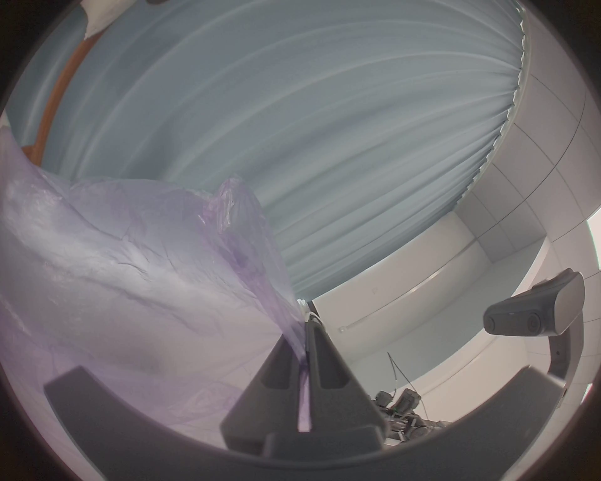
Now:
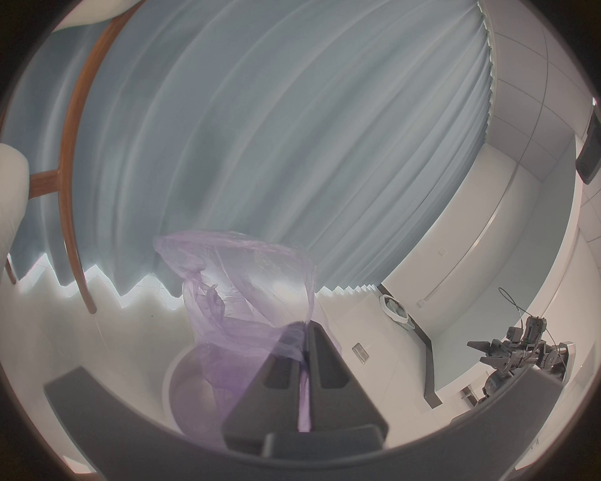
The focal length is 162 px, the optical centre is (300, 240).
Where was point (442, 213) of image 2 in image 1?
[387, 257]
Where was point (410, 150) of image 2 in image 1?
[364, 200]
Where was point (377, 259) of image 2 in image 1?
[309, 279]
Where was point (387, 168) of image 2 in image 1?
[335, 209]
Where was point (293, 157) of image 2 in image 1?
[241, 176]
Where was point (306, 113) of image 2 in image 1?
[267, 140]
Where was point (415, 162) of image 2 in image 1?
[367, 211]
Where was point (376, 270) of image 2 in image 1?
[308, 288]
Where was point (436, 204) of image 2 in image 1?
[382, 249]
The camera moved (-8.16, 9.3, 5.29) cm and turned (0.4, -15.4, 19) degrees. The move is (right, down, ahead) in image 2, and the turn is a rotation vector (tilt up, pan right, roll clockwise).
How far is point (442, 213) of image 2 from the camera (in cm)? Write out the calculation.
Same point in image 1: (387, 257)
Lens distortion: too large to triangulate
Estimated depth ≈ 163.7 cm
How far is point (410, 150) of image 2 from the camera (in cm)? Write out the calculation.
Same point in image 1: (364, 200)
Lens distortion: too large to triangulate
Estimated depth ≈ 57.1 cm
